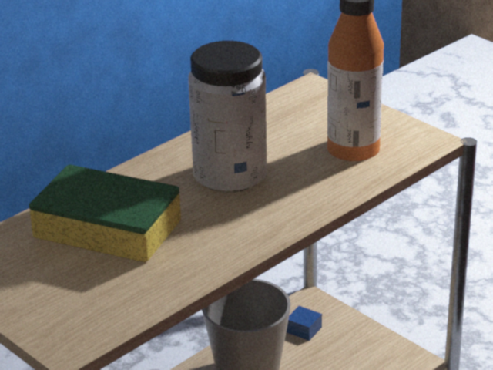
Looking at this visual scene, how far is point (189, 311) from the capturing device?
3.412ft

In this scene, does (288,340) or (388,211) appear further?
(388,211)

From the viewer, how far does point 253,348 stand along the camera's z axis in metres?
1.30

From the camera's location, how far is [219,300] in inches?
53.44

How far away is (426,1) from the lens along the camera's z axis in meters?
2.11

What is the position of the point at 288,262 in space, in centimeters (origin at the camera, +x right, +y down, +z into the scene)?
(4.9, 9.1, 156.2)

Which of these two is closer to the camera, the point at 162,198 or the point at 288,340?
the point at 162,198

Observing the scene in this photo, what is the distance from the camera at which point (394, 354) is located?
1.40m

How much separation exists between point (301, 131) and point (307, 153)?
0.04 metres

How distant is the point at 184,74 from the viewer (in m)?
1.88

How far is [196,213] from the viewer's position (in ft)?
3.76

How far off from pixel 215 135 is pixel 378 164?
16.4 centimetres

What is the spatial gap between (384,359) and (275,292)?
14.1 centimetres

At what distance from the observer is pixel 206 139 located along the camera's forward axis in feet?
3.75

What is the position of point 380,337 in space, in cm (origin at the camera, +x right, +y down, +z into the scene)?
(14.3, 16.2, 142.1)

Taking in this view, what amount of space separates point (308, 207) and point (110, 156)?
73.7cm

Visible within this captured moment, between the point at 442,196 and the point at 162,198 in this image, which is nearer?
the point at 162,198
